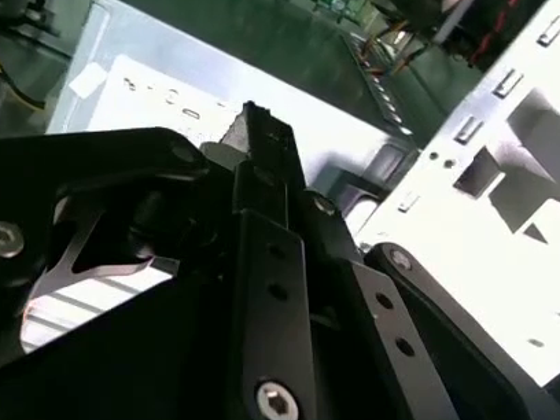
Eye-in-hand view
<question>What's the camera-distance offset of the point at (132, 3) beyond the point at (369, 291)?</question>
<answer>It's 9.5 cm farther away.</answer>
<question>What's the camera-distance offset of the point at (519, 324) beyond the point at (217, 245)?</question>
<answer>It's 42.4 cm farther away.</answer>
<question>What's the camera-distance offset of the point at (356, 13) beyond the point at (151, 243)?</question>
<answer>It's 22.8 cm farther away.</answer>
<question>Give the depth of the point at (180, 188) relative to the camera.</question>
<answer>Roughly 11.3 cm from the viewpoint.</answer>
